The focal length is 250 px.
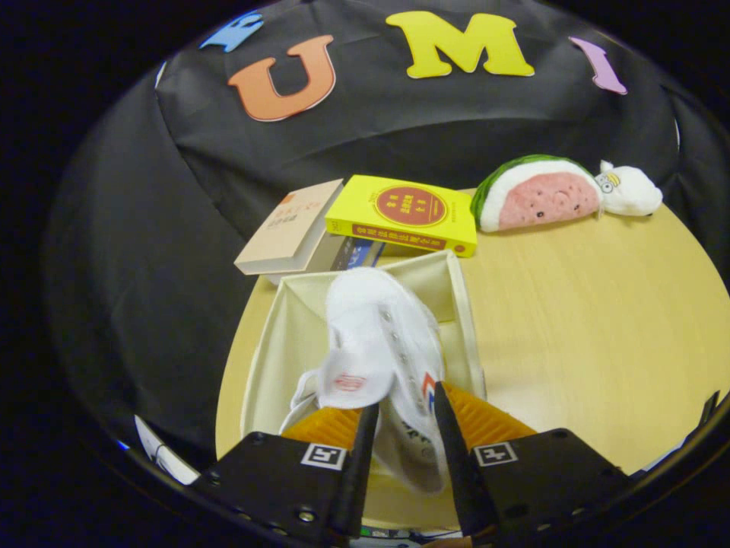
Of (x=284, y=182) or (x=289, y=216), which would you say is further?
(x=284, y=182)

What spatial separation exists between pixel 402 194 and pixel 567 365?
1.451 feet

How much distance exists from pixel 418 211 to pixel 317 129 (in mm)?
464

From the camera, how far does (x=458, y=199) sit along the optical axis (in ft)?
1.504

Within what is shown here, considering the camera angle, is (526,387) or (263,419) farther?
(526,387)

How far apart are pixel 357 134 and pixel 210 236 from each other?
617mm

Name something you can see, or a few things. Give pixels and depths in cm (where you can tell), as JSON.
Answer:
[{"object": "small white plush", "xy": [631, 192]}, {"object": "round light wooden table", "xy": [601, 327], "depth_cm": 22.2}, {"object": "yellow book", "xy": [403, 213], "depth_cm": 41.5}, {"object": "white sneaker", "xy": [380, 342]}, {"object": "beige book", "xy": [289, 228], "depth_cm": 44.6}, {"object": "watermelon-slice plush", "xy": [537, 194], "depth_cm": 33.1}]

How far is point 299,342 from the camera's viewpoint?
0.262m

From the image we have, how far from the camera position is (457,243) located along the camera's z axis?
38.7cm

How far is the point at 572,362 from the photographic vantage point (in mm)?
213

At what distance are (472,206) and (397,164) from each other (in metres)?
0.322

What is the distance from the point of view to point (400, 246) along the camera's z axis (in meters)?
0.464

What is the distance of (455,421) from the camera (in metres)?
0.087

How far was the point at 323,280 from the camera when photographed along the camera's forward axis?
249 mm

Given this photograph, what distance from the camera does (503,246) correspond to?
0.398 m

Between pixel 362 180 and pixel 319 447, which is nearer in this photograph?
pixel 319 447

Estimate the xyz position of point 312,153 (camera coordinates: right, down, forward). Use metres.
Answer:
(-0.177, -0.412, 0.645)

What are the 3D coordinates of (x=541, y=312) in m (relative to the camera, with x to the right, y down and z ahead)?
(0.254, 0.065, 0.287)
